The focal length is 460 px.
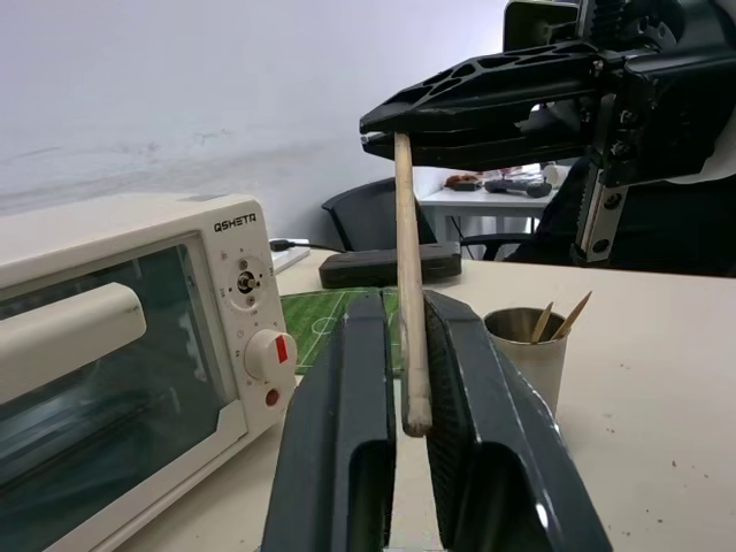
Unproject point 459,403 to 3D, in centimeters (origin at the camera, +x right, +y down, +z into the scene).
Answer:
(1.3, 1.7, 6.4)

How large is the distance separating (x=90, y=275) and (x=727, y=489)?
1.295 ft

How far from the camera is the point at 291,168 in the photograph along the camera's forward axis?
2.853 ft

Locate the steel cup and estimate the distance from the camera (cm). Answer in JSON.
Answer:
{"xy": [529, 352], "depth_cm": 31.7}

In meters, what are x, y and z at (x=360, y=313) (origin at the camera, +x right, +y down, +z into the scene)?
(-0.001, 0.006, 0.082)

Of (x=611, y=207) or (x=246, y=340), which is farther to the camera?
(x=246, y=340)

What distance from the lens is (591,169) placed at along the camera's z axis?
0.152 meters

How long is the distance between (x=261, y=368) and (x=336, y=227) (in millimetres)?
640

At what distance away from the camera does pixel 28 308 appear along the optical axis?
211 mm

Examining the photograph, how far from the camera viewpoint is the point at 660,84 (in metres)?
0.122

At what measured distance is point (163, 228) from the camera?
25.2 cm

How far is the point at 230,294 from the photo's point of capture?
0.296 meters

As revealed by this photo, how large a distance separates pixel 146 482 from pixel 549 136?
0.913 ft

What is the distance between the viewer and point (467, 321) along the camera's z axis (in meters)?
0.079

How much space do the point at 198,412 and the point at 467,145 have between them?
238 millimetres

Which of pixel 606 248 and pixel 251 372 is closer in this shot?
pixel 606 248

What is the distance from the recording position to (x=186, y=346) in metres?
0.281
